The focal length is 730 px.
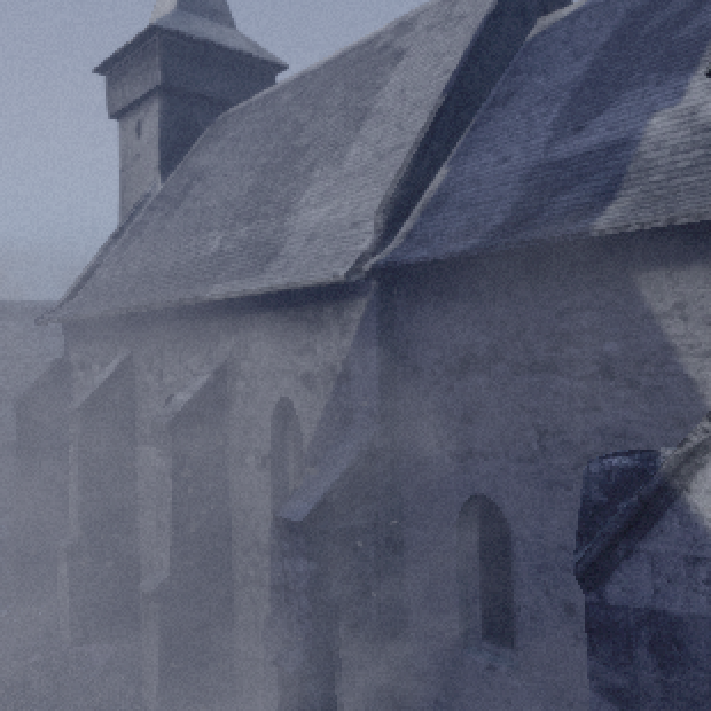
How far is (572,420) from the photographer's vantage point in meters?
8.11

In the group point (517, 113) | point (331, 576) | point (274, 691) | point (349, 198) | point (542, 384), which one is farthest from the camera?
point (274, 691)

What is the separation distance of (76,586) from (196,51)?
595 inches

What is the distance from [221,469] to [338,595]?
449cm

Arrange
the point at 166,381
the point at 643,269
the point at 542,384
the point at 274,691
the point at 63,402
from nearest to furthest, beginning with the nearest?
the point at 643,269 < the point at 542,384 < the point at 274,691 < the point at 166,381 < the point at 63,402

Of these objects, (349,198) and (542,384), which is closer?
(542,384)

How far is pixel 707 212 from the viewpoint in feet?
19.9

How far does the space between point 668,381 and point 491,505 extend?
10.4 ft

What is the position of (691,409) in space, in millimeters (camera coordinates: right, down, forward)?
(3358, 528, 6946)

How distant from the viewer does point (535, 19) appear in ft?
41.6

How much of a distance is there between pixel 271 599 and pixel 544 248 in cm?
780

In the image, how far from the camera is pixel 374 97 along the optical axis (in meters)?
14.0

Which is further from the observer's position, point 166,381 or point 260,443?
point 166,381

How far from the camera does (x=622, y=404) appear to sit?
7.57m

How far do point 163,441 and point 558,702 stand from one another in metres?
7.98

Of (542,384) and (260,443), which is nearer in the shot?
(542,384)

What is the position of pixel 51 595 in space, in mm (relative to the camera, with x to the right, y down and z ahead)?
(-7440, 5959, 19694)

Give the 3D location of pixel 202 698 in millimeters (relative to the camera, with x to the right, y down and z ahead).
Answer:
(-2562, 5972, 13469)

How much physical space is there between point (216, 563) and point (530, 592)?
266 inches

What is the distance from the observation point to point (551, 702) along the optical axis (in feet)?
28.0

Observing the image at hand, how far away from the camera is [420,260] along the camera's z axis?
924 centimetres

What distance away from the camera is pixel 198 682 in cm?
1342

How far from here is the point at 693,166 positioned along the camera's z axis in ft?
23.0
